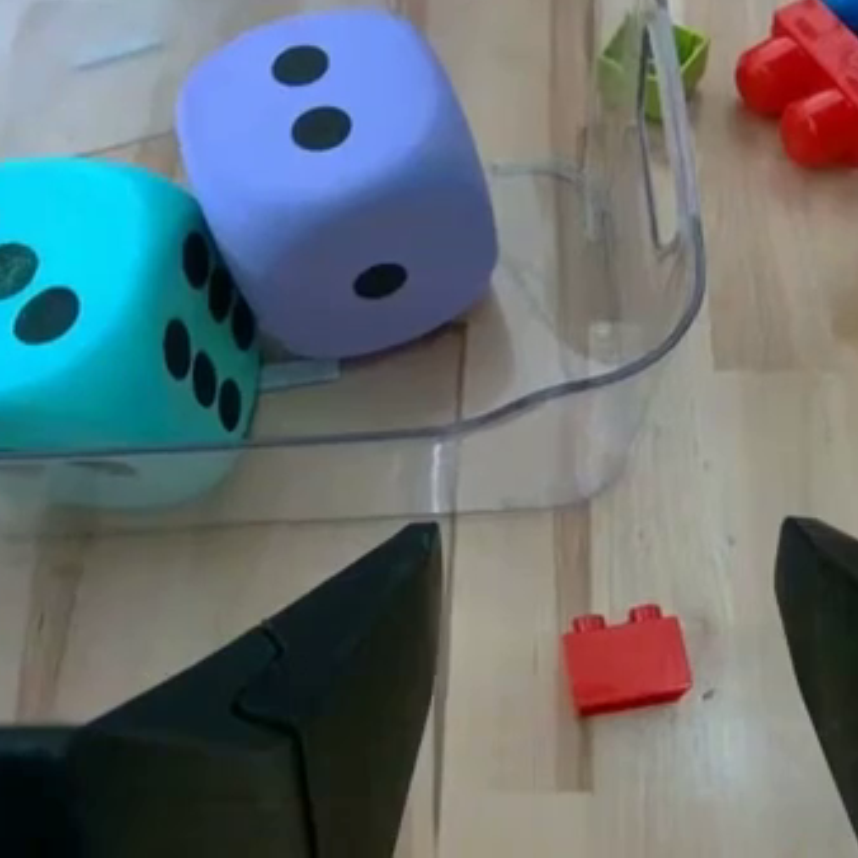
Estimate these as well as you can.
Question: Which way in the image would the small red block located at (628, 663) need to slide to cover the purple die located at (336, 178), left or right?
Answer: left

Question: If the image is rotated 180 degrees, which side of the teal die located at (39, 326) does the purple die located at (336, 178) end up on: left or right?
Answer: left

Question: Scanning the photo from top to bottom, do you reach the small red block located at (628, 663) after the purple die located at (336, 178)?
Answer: yes

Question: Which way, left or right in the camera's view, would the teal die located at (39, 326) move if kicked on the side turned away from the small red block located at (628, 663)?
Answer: right

